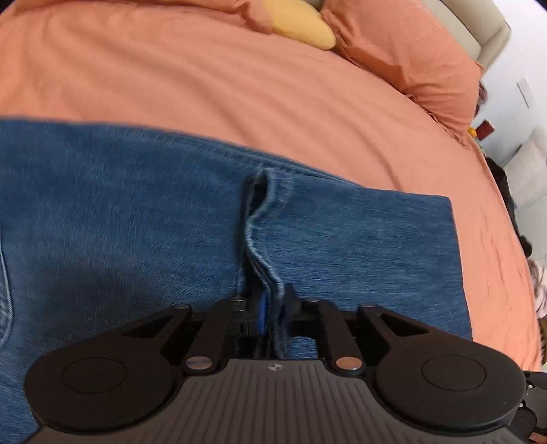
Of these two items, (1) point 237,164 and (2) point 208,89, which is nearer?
(1) point 237,164

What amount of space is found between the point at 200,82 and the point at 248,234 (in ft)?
0.61

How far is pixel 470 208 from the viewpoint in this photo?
412 millimetres

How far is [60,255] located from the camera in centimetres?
10.7

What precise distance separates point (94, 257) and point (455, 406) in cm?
17.0

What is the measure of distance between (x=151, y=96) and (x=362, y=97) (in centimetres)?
35.0

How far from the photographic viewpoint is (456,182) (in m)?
0.43

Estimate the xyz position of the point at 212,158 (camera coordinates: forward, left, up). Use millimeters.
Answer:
(177, 47, 52)

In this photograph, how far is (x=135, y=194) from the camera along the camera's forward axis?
0.14 metres

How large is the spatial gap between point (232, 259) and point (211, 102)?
0.533ft

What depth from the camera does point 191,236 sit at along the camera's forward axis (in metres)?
0.15

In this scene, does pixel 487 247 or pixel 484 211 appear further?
pixel 484 211

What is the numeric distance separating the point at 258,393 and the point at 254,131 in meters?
0.22

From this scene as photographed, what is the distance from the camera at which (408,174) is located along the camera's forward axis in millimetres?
328

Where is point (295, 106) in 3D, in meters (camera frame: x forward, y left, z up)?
(0.277, -0.023, 0.146)

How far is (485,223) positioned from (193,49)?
658 mm

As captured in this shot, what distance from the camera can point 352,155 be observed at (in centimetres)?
28.0

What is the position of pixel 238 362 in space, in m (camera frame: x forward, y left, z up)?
(0.061, 0.010, -0.036)

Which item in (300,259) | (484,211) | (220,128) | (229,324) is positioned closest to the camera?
(229,324)

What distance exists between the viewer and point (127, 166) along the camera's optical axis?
148mm

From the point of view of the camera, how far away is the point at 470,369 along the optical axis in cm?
4.5

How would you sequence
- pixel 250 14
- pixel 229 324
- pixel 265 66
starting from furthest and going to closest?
pixel 250 14 > pixel 265 66 > pixel 229 324
